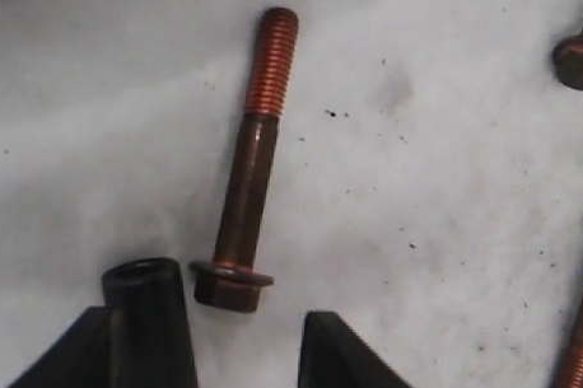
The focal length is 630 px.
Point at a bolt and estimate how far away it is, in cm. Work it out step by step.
Location: (246, 169)
Edges: (227, 310), (258, 24)
Size in the image = √((258 − 227)² + (310 − 24)²) = 288 px
Real size ≈ 6.9 cm
Depth = focal length × real size / size in the image = 630 × 6.9 / 288 = 15.1 cm
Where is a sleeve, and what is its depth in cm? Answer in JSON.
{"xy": [152, 342], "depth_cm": 13.4}
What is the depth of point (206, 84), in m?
0.150
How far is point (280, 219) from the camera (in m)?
0.160
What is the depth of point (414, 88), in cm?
17.4
